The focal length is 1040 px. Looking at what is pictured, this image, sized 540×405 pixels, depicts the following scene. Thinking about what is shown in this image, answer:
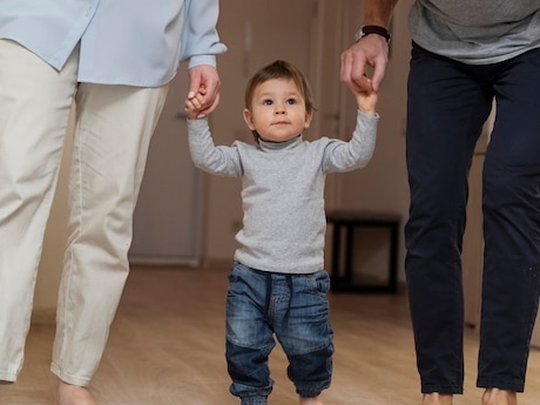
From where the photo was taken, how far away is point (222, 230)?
719cm

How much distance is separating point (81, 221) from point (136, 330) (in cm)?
163

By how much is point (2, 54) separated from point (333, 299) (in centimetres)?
351

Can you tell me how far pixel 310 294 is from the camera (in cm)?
204

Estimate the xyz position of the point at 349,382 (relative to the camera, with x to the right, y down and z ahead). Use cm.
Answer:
(19, 43, 252)

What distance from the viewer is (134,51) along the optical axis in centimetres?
180

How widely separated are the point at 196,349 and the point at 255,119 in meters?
1.12

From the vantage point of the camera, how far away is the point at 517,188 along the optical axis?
176cm

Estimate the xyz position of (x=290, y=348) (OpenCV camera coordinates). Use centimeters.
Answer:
(4, 29, 205)

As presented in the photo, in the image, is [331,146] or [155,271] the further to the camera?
[155,271]

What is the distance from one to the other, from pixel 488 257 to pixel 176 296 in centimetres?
316

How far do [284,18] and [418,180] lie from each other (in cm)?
552

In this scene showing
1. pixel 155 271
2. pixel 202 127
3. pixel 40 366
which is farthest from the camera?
pixel 155 271

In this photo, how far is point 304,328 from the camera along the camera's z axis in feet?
6.69

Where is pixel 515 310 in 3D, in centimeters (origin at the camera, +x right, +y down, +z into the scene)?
(42, 18, 178)

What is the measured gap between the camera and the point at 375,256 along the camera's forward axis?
605cm

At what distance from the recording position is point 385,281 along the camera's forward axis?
19.2 feet

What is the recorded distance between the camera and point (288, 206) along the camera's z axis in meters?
2.04

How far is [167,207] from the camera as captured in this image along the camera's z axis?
7.27 m

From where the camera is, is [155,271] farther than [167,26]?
Yes

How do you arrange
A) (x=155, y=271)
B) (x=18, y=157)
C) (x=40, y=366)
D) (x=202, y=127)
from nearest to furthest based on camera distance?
(x=18, y=157) < (x=202, y=127) < (x=40, y=366) < (x=155, y=271)

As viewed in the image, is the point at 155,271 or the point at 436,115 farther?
the point at 155,271

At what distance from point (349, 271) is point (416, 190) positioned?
405 cm
